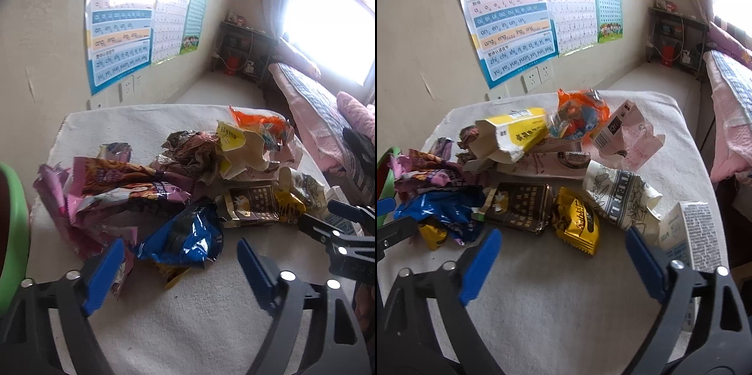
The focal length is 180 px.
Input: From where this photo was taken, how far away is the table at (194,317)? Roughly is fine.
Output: 14 cm
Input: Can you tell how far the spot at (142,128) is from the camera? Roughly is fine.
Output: 29 cm
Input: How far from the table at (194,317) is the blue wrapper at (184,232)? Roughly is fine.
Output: 10 cm
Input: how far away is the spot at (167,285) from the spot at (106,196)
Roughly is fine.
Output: 10 cm
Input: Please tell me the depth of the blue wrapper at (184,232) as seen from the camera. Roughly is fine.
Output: 12 cm
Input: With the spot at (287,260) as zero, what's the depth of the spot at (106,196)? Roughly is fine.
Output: -6 cm
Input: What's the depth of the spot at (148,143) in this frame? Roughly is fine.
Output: 27 cm
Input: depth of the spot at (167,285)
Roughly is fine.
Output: 15 cm
